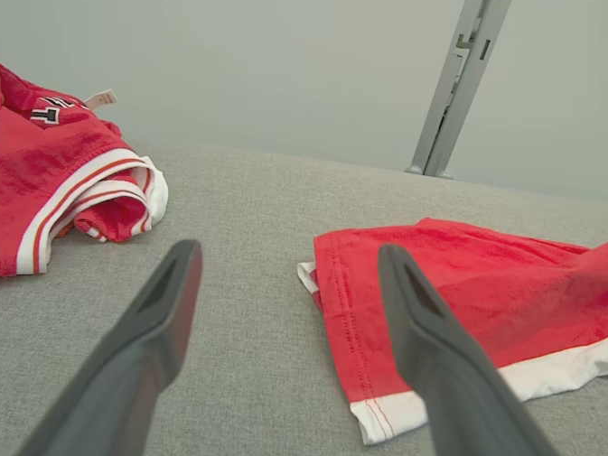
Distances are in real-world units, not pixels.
**How far is pixel (x=74, y=80) to pixel (x=51, y=303)?**
About 708 mm.

**What is the distance between the camera and pixel (x=426, y=367)?**
About 80 mm.

**From where this photo was taken, how far away is pixel (x=74, y=80)?**
About 830 mm.

**Compute the depth of pixel (x=51, y=303) in camera coordinates.**
About 277 mm.

**Can you estimate how far pixel (x=141, y=90) is from pixel (x=419, y=340)?**
About 887 mm.

